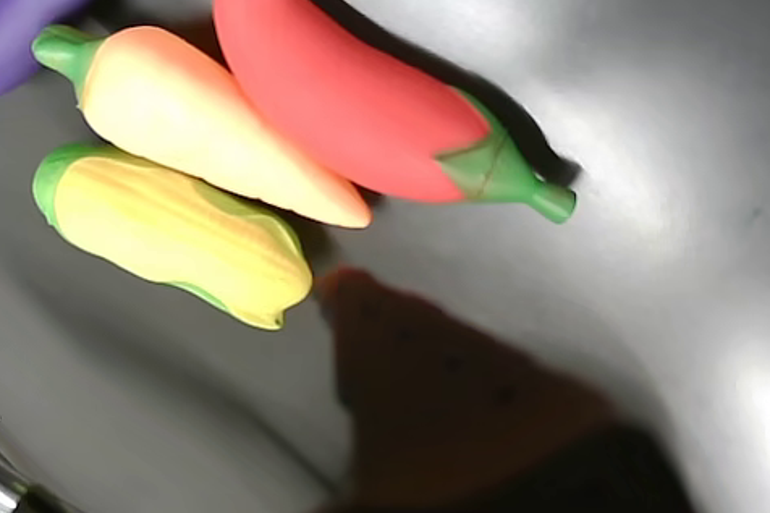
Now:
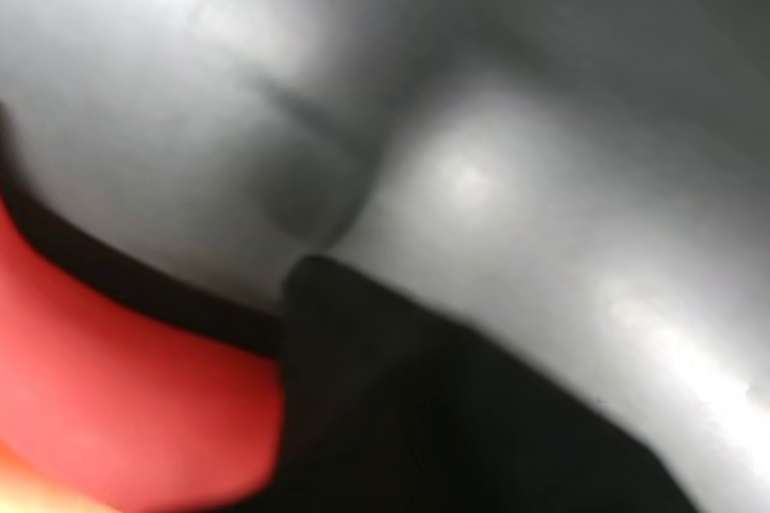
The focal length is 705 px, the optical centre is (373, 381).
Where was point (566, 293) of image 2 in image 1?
[646, 66]
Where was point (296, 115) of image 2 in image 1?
out of view
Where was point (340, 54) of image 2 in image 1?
out of view
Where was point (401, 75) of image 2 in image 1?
out of view
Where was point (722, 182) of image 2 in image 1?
[755, 24]
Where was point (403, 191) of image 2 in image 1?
out of view
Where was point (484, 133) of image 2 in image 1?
out of view
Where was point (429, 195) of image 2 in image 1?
out of view
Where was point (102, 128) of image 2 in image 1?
out of view
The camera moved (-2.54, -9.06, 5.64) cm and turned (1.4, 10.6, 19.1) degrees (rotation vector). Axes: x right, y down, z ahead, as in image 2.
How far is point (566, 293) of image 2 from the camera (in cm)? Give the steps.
Match in image 1: (646, 66)
Lens distortion: too large to triangulate
Estimated depth ≈ 13.7 cm
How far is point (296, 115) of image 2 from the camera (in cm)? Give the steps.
Match in image 1: out of view, so can't triangulate
Estimated depth ≈ 11.5 cm
